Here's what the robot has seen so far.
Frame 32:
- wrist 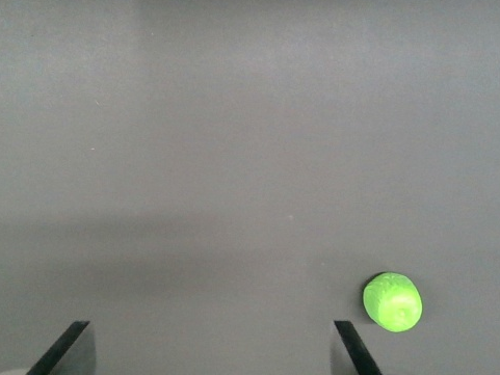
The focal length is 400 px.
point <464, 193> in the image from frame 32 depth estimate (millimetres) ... 582
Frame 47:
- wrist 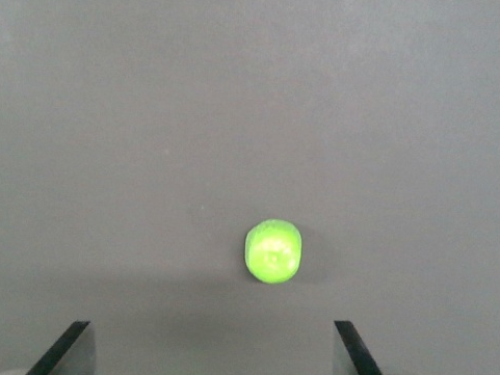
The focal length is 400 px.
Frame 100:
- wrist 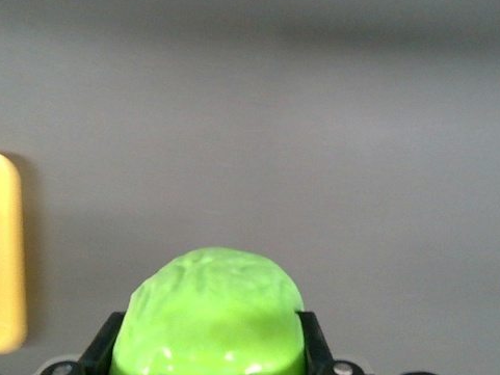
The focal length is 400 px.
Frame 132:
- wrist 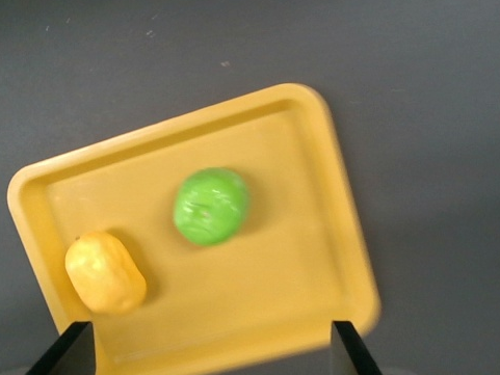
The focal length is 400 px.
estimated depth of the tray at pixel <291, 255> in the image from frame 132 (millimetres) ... 423
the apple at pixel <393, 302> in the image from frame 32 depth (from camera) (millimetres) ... 538
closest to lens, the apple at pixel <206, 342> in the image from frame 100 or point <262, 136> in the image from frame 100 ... apple at pixel <206, 342> in the image from frame 100
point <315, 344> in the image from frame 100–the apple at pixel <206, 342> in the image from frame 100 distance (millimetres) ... 37
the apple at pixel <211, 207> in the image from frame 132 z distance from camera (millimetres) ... 345
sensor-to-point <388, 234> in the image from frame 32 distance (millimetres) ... 590
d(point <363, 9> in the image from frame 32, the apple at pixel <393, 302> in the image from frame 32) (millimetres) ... 387
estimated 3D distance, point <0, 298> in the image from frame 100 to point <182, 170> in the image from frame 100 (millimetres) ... 299
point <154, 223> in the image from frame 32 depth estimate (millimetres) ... 572
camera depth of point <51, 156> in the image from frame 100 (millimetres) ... 495
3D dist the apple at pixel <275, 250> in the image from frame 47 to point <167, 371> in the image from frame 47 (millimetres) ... 255
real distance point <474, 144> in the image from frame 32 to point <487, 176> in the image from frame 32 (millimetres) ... 50
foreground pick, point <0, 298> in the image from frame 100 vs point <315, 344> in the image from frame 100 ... point <315, 344> in the image from frame 100
